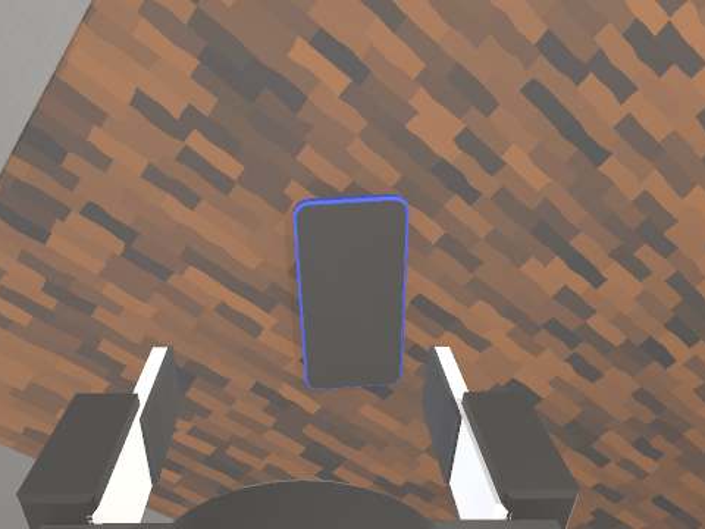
[request] distance camera the phone at (351, 288)
I need it in cm.
[reply] 35.5 cm.
[request] Compute the norm of the vector from the spot at pixel (542, 259) to the phone at (351, 288). I need it in cm.
[reply] 13.7 cm.
[request] is the spot at pixel (630, 301) closer than 70 cm to the camera
[reply] Yes.
[request] Depth reading at the spot at pixel (689, 149), in cm?
[reply] 34.2 cm.
[request] What's the range from the camera to the spot at pixel (478, 12), in cm?
[reply] 29.0 cm.
[request] How much distance separates the camera from the spot at pixel (542, 259), in cm?
[reply] 37.0 cm.
